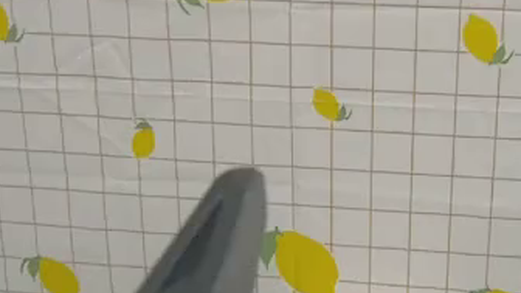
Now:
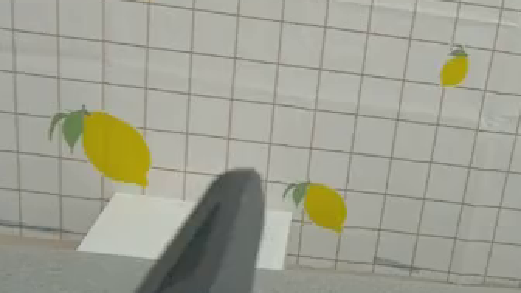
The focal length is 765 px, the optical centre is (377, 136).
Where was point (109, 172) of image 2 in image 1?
[300, 287]
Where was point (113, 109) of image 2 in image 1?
[303, 228]
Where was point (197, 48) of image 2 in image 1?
[377, 167]
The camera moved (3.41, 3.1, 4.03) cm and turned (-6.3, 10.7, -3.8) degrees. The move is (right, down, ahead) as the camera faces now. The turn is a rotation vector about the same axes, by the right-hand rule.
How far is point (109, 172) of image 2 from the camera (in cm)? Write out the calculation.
Same point in image 1: (300, 287)
Lens distortion: small
Without the rotation = (300, 287) rotated by (6.3, -10.7, 3.8) degrees = (146, 195)
Shift in x = 146 - 109 = 37 px
Pixels from centre = 146 - 377 = -231 px
Depth = (focal length · move right - pixels from centre · move ahead) / shift = (765 · 3.41 - (-231) · 4.03) / 37 = (2608.65 - (-930.93)) / 37 = 3539.58 / 37 = 95.7 cm
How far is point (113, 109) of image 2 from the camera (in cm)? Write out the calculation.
Same point in image 1: (303, 228)
Lens distortion: small
Without the rotation = (303, 228) rotated by (6.3, -10.7, 3.8) degrees = (152, 135)
Shift in x = 152 - 113 = 39 px
Pixels from centre = 152 - 377 = -225 px
Depth = (focal length · move right - pixels from centre · move ahead) / shift = (765 · 3.41 - (-225) · 4.03) / 39 = (2608.65 - (-906.75)) / 39 = 3515.4 / 39 = 90.1 cm
